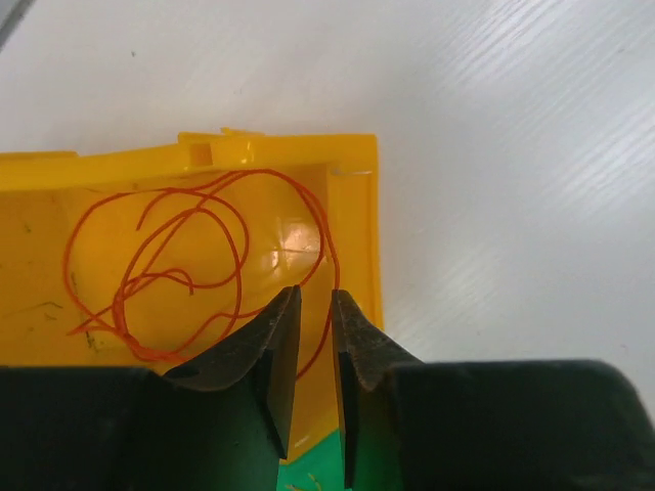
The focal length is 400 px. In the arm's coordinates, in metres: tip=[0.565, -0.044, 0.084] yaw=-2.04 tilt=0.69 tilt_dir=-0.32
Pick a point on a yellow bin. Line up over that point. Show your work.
Yellow bin: pixel (42, 205)
Spot straight below the gripper: (332, 260)
Offset right in the image: about -0.144 m
Offset up in the image: about 0.030 m
Image right, in the arm's axes = (cos(yaw), sin(yaw)) = (cos(-2.04), sin(-2.04)) = (-0.452, -0.892)
Image up, in the arm's axes = (-sin(yaw), cos(yaw)) = (0.892, -0.452)
Move = offset right * image right + offset up * image up = -0.144 * (-0.452, -0.892) + 0.030 * (0.892, -0.452) = (0.092, 0.115) m
Target = tip + move = (0.565, -0.044) + (0.092, 0.115) = (0.657, 0.071) m
Length of the move = sqrt(0.092^2 + 0.115^2) = 0.147 m
Lined up before moving (within 0.02 m)? 0.147 >= 0.02, so no
